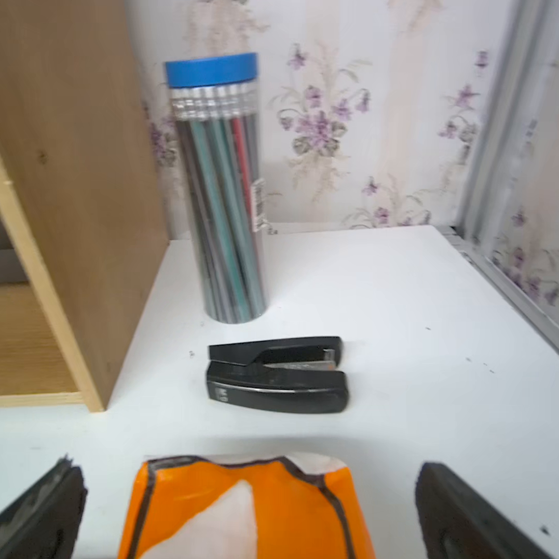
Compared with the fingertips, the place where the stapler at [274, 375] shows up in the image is higher.
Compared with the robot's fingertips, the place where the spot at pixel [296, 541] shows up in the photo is lower.
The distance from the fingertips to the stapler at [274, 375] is 15.7 centimeters.
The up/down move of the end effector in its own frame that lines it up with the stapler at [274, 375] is 7.8 centimeters down.
